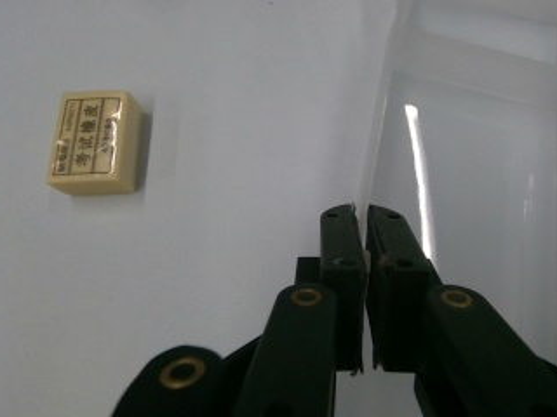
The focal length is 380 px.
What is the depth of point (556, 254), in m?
0.101
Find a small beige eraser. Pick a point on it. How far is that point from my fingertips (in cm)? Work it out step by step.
Where the fingertips would meet: pixel (351, 230), depth ≈ 11.2 cm
Small beige eraser: pixel (93, 167), depth ≈ 11.7 cm
Ahead = object depth - fingertip depth = 11.7 - 11.2 = 0.5 cm
Right of the fingertips ≈ -8.0 cm
Down from the fingertips ≈ -1.9 cm
Straight-line distance = √(ahead² + right² + down²) = √(0.5² + (-8.0)² + (-1.9)²) = 8.2 cm
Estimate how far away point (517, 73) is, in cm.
13.2
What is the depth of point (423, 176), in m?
0.113
